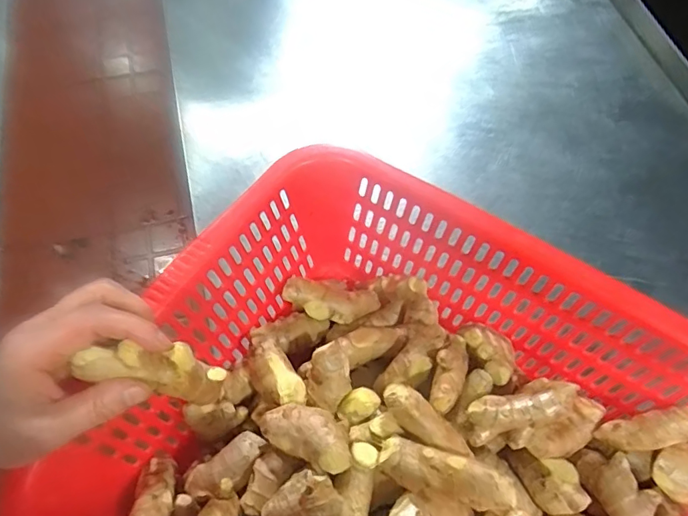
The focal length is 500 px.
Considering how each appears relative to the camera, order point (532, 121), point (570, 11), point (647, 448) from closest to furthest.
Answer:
point (647, 448) → point (532, 121) → point (570, 11)

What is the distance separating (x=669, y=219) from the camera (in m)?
0.54

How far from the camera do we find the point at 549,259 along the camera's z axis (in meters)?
0.35

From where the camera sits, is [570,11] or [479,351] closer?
[479,351]

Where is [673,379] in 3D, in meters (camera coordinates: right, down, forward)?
(0.231, 0.086, 0.353)

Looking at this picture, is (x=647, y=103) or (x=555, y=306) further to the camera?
(x=647, y=103)

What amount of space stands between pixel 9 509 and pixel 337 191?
0.29 m

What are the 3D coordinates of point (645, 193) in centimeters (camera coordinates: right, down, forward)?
(33.0, -7.1, 54.9)

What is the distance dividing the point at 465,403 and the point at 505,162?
29.8 cm

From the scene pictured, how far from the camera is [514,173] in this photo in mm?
556

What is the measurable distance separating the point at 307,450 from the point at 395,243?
7.04 inches

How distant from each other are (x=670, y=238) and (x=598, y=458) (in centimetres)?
27.1

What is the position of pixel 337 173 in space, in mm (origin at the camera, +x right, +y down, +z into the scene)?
(-5, -66, 390)

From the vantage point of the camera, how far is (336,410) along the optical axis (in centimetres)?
38.5

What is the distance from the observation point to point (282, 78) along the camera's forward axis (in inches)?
24.95

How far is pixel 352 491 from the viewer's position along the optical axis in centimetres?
33.5

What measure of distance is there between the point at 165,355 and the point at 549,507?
0.29 m

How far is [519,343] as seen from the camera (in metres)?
0.41

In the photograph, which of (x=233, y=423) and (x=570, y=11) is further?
(x=570, y=11)

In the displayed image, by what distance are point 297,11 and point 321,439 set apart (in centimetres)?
54.9

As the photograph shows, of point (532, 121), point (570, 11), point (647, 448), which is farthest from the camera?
point (570, 11)

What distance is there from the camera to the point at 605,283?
0.34 metres

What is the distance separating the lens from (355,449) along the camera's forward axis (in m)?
0.35
